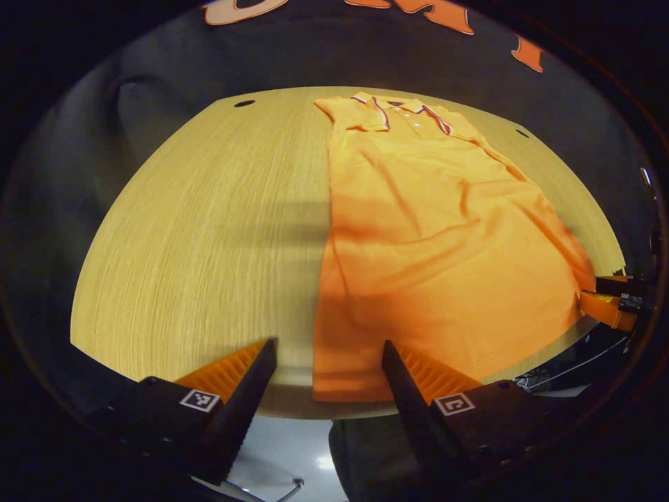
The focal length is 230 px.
Verify: the point at [235, 254] has smaller depth from the camera than the point at [366, 417]. no
what is distance of the point at [153, 200] to the camera
Give it in cm. Roughly is fine. about 23 centimeters
What is the Euclidean distance between the point at [499, 143] and the point at [153, 200]? Give it in cm. Roughly is fine. about 67 centimeters
Tell me the distance from the camera to the point at [312, 272]. Give it in cm. Roughly is fine. about 18 centimeters
